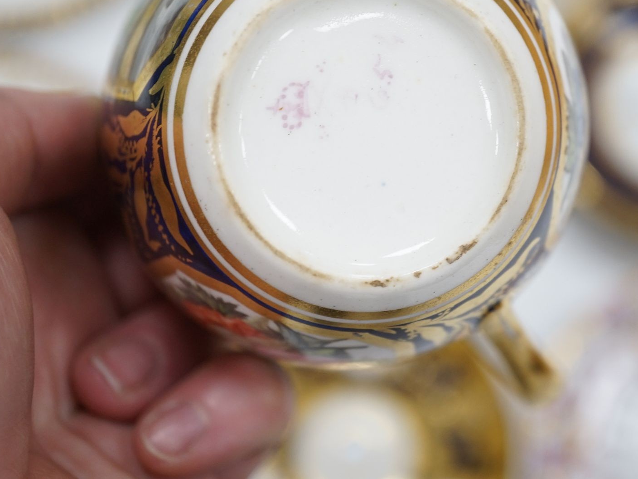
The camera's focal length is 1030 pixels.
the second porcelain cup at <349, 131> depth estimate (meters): 0.170
